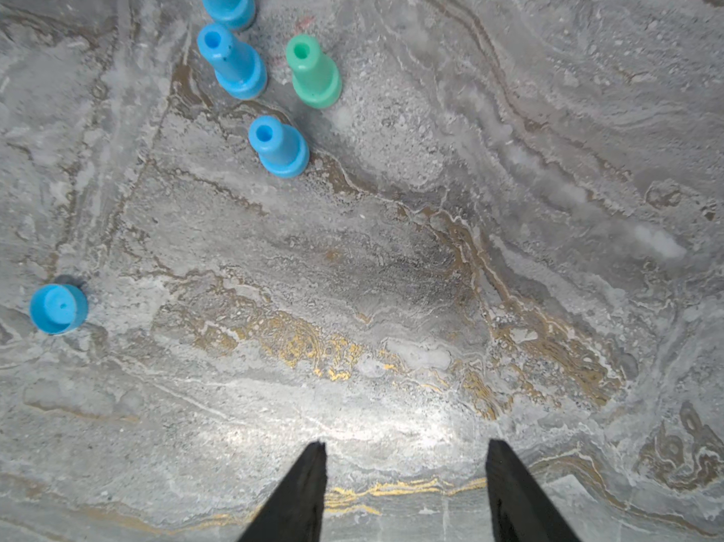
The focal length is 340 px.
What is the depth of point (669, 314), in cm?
20.3
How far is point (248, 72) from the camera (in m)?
0.182
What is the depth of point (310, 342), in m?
0.201
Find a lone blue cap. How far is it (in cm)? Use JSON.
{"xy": [58, 308], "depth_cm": 19.7}
